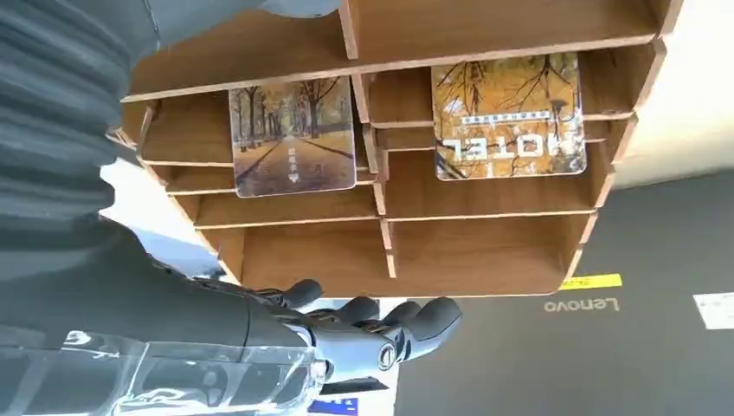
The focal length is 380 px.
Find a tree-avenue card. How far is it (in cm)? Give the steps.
Position in the image: (291, 133)
Edges: (232, 141), (352, 132)
Apparent size = sqrt((352 - 232)^2 + (141 - 132)^2) = 120 px
Physical size: about 5.8 cm
Distance = focal length * physical size / apparent size = 380 * 5.8 / 120 = 18.4 cm
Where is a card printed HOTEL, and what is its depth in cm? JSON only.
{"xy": [510, 118], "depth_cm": 14.6}
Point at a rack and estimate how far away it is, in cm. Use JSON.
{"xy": [485, 251], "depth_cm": 23.5}
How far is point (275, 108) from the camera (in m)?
0.173
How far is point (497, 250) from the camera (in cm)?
23.4
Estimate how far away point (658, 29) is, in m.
0.123
